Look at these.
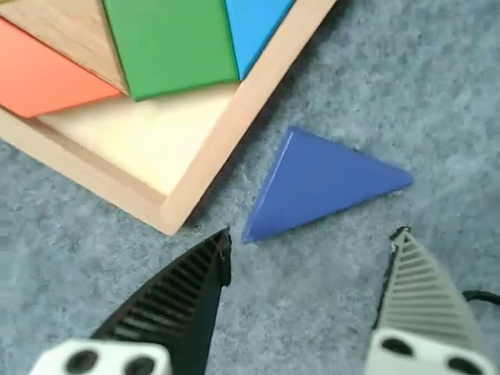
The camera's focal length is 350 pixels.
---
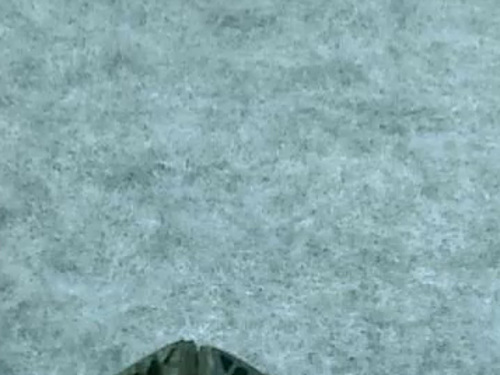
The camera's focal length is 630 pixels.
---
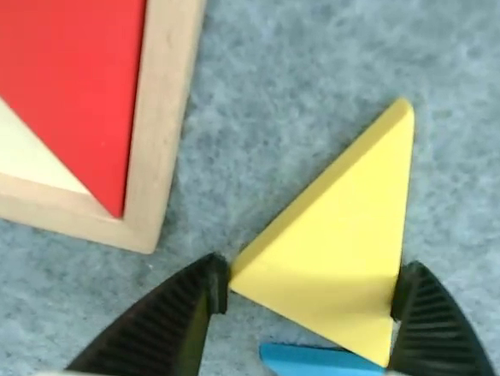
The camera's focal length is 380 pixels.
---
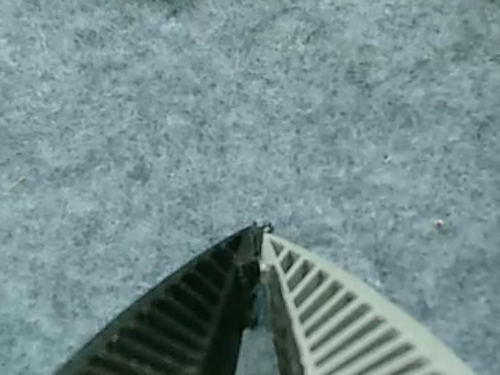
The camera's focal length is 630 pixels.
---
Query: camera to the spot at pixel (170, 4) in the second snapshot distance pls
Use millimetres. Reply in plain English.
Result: The spot at pixel (170, 4) in the second snapshot is at a depth of 203 mm.
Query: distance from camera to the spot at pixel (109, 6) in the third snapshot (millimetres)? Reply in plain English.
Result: The distance between the lens and the spot at pixel (109, 6) in the third snapshot is 73 mm.
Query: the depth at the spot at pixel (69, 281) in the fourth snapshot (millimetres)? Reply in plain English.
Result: The camera's distance to the spot at pixel (69, 281) in the fourth snapshot comes out to 143 mm.
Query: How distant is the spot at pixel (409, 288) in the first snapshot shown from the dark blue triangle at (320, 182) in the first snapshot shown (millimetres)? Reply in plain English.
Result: distance from the dark blue triangle at (320, 182) in the first snapshot shown to the spot at pixel (409, 288) in the first snapshot shown is roughly 45 mm
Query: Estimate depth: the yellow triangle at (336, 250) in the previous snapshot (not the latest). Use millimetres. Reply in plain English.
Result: From the lens, the yellow triangle at (336, 250) in the previous snapshot (not the latest) is about 104 mm away.
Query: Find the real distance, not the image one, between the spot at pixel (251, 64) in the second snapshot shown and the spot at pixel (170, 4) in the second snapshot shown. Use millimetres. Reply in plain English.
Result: The spot at pixel (170, 4) in the second snapshot shown lies at a distance from the spot at pixel (251, 64) in the second snapshot shown of about 33 mm.
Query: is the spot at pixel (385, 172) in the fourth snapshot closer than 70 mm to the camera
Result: no
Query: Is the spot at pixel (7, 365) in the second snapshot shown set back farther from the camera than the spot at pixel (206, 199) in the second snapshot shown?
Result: no
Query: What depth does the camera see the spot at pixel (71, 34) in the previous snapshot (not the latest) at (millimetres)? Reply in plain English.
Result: The spot at pixel (71, 34) in the previous snapshot (not the latest) has a depth from the camera of 76 mm.
